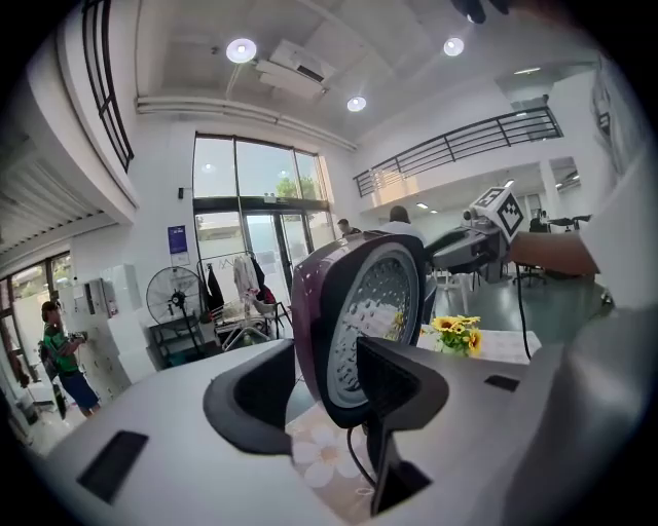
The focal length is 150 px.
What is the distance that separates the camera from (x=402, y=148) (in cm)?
361.6

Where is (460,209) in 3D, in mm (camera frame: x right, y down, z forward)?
(5801, -2324, 5185)

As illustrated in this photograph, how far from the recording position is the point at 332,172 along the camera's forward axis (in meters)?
4.441

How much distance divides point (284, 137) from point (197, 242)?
11.277 feet

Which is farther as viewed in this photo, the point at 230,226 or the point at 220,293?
the point at 230,226

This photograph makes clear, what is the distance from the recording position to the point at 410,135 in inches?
130.99

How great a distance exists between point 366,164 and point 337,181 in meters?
1.239

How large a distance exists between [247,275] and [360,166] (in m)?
4.986

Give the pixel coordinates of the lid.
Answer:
(355,309)

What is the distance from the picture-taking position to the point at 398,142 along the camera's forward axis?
3646 mm

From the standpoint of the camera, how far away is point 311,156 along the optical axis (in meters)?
4.369

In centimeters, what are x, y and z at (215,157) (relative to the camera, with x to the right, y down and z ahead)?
(-239.4, -232.5, 259.0)

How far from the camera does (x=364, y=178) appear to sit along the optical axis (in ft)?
15.780

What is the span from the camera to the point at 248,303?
2.264 meters

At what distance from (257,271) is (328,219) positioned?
2.790 meters

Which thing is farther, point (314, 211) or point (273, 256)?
point (314, 211)

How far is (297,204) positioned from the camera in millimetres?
3868

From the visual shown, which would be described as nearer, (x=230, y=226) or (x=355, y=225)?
(x=230, y=226)
